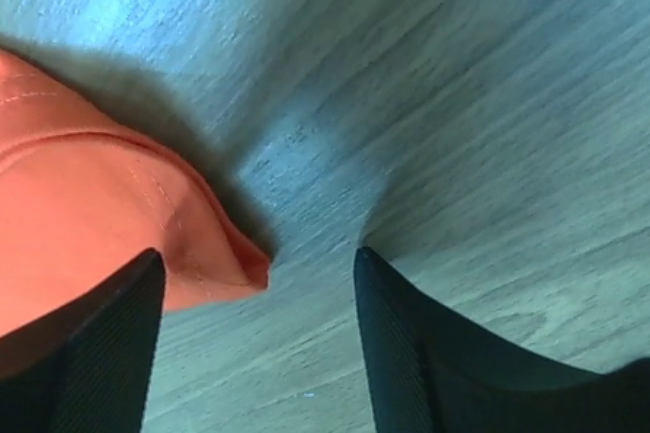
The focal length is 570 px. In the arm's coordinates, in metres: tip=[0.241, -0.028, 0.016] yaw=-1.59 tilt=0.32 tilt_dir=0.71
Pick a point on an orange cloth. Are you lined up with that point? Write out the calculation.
Orange cloth: at (15, 211)
Spot straight below the gripper: (255, 260)
Offset right in the image ~ -0.072 m
Offset up in the image ~ 0.003 m
Image right, in the arm's axes = (cos(yaw), sin(yaw)) = (cos(-1.59), sin(-1.59)) = (-0.019, -1.000)
Image up, in the arm's axes = (-sin(yaw), cos(yaw)) = (1.000, -0.019)
Move = offset right * image right + offset up * image up = -0.072 * (-0.019, -1.000) + 0.003 * (1.000, -0.019) = (0.004, 0.072) m
New position = tip + move = (0.241, -0.028) + (0.004, 0.072) = (0.245, 0.044) m
Length of the move = sqrt(0.004**2 + 0.072**2) = 0.072 m
Lined up (within 0.02 m)? 0.072 >= 0.02, so no
